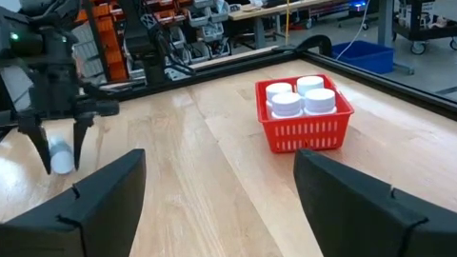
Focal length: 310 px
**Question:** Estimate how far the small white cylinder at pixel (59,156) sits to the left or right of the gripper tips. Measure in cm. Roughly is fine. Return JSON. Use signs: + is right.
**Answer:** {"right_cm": -21}

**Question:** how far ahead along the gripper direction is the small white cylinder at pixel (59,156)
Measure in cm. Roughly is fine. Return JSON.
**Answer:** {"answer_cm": 31}

